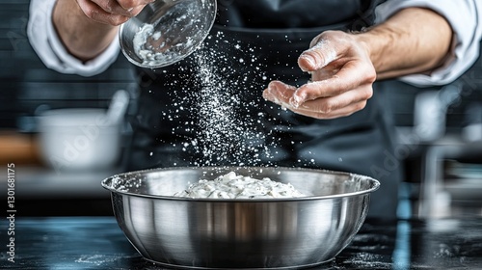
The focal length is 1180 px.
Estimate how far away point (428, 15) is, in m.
1.674
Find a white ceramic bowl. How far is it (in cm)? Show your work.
Position in the image: (78, 139)
Edge pixels: (39, 133), (120, 145)
Apparent span = √((120 - 39)² + (145 - 133)²) = 82 px
Actual span ≈ 17.0 cm
Depth = focal length × actual span / apparent span = 1180 × 17.0 / 82 = 244.6 cm
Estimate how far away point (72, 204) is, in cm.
238.7
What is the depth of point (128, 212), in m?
1.231
